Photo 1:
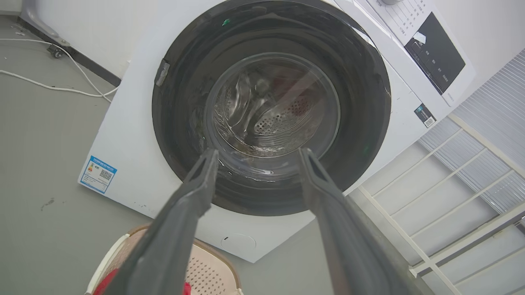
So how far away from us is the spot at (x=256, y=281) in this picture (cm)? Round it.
71 centimeters
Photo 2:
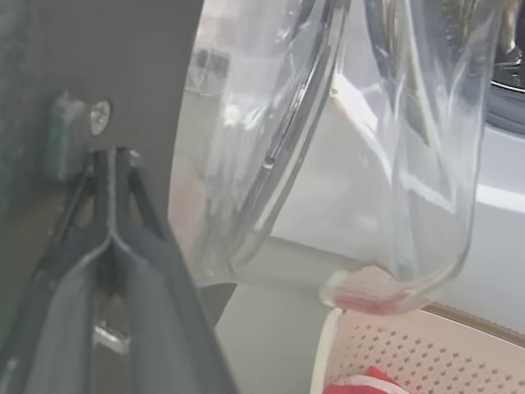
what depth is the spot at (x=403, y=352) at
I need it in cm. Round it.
63 centimeters
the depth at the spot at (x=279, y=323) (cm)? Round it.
71 centimeters
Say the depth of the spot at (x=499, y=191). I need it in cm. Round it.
61 centimeters
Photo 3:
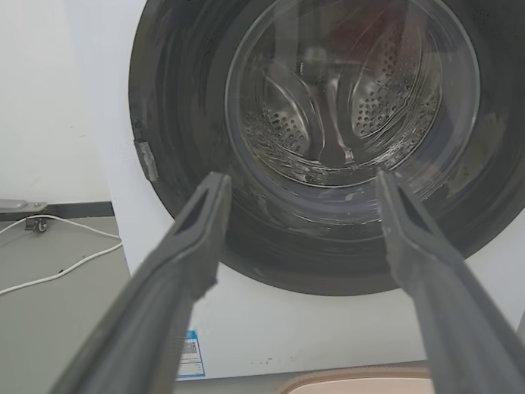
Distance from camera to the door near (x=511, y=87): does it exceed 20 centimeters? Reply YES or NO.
YES
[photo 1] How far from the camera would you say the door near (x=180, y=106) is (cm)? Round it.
41 centimeters
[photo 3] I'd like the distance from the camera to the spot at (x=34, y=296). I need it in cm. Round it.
94 centimeters
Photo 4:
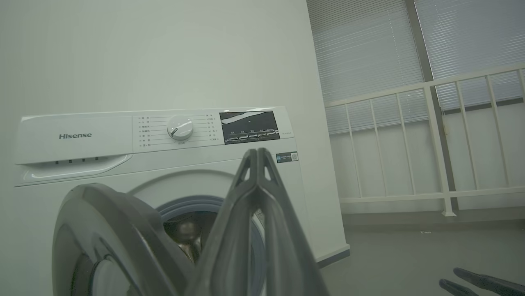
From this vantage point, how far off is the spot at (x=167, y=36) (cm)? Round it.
104 centimeters
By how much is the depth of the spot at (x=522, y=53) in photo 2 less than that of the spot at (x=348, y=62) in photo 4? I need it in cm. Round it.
92 centimeters
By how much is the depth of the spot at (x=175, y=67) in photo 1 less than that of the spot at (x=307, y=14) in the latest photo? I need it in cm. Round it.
102 centimeters
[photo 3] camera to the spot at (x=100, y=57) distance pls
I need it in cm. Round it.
41 centimeters
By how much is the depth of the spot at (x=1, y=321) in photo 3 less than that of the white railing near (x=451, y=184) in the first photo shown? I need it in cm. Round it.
62 centimeters
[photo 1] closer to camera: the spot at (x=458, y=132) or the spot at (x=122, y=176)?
the spot at (x=122, y=176)
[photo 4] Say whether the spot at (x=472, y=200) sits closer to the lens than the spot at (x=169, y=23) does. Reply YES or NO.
NO
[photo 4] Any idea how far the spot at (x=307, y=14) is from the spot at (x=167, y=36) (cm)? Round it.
95 centimeters
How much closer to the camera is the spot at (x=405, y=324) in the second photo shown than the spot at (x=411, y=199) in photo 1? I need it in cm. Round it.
107 centimeters
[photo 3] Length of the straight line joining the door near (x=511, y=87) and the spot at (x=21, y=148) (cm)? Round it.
119 centimeters
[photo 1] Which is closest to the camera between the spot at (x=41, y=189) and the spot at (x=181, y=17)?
the spot at (x=181, y=17)
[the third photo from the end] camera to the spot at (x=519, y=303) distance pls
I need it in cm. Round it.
69 centimeters
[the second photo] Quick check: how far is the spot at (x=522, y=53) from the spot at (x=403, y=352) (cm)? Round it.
56 centimeters
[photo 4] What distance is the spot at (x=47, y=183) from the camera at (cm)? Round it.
36 centimeters
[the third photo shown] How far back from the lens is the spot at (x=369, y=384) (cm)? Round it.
51 centimeters
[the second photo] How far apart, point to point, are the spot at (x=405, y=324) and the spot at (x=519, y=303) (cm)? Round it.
17 centimeters
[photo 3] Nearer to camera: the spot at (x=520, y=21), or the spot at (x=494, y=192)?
the spot at (x=520, y=21)
